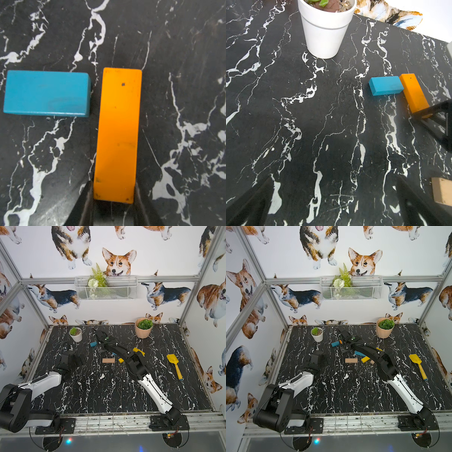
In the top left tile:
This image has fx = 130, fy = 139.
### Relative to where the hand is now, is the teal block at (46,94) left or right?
Left.

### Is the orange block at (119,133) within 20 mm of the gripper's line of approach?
No.

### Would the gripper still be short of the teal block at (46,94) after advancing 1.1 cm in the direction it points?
Yes.

